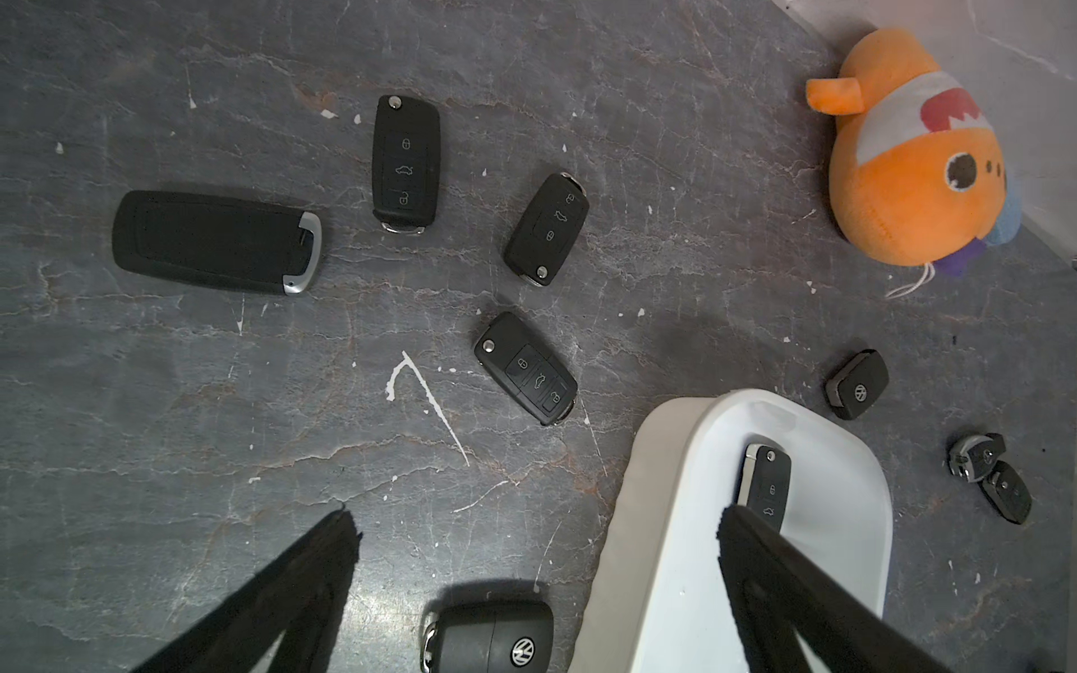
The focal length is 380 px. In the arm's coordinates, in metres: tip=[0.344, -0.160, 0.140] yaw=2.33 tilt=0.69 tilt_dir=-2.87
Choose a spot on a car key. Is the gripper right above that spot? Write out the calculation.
Car key: pixel (514, 354)
Going straight down, the gripper lands at: (456, 447)
Gap right in the image ≈ 0.027 m
Gap up in the image ≈ 0.049 m
Image right, in the arm's axes = (cos(yaw), sin(yaw)) = (cos(2.33), sin(2.33)) = (-0.688, 0.725)
Image up, in the arm's axes = (-sin(yaw), cos(yaw)) = (-0.725, -0.688)
Move = gap right * image right + gap up * image up = 0.027 * (-0.688, 0.725) + 0.049 * (-0.725, -0.688) = (-0.054, -0.014) m
Target = tip + move = (0.344, -0.160) + (-0.054, -0.014) = (0.290, -0.174) m
Distance to move = sqrt((-0.054)^2 + (-0.014)^2) = 0.056 m
Lined up (within 0.02 m)? 0.056 >= 0.02, so no
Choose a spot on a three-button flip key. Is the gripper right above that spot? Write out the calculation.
Three-button flip key: pixel (547, 230)
Going straight down, the gripper lands at: (456, 447)
Gap right in the image ≈ 0.046 m
Gap up in the image ≈ 0.116 m
Image right, in the arm's axes = (cos(yaw), sin(yaw)) = (cos(2.33), sin(2.33)) = (-0.688, 0.725)
Image up, in the arm's axes = (-sin(yaw), cos(yaw)) = (-0.725, -0.688)
Move = gap right * image right + gap up * image up = 0.046 * (-0.688, 0.725) + 0.116 * (-0.725, -0.688) = (-0.116, -0.046) m
Target = tip + move = (0.344, -0.160) + (-0.116, -0.046) = (0.228, -0.206) m
Distance to move = sqrt((-0.116)^2 + (-0.046)^2) = 0.125 m
Lined up (within 0.02 m)? 0.125 >= 0.02, so no
